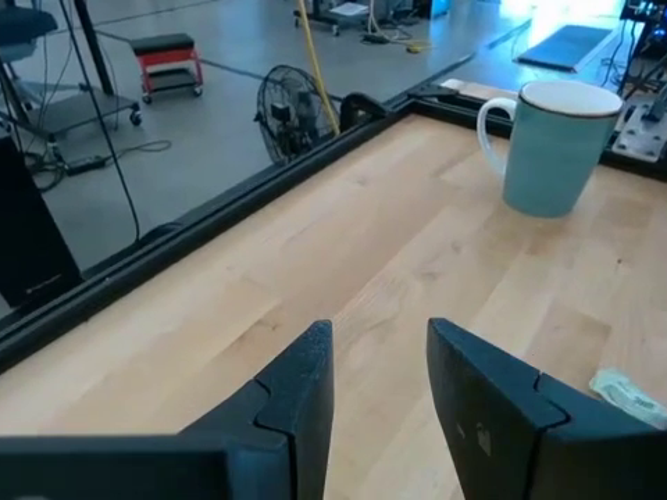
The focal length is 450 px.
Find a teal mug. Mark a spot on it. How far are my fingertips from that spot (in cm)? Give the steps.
Where the fingertips would meet: pixel (377, 333), depth: about 11.0 cm
Teal mug: pixel (562, 111), depth: about 40.9 cm
Ahead = object depth - fingertip depth = 40.9 - 11.0 = 29.9 cm
Right of the fingertips: about 19.7 cm
Down from the fingertips: about -15.0 cm
Total distance = sqrt(ahead^2 + right^2 + down^2) = sqrt(29.9^2 + 19.7^2 + (-15.0)^2) = 38.8 cm
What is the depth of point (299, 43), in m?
4.201
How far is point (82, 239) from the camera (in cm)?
190.1
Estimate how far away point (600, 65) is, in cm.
334.8
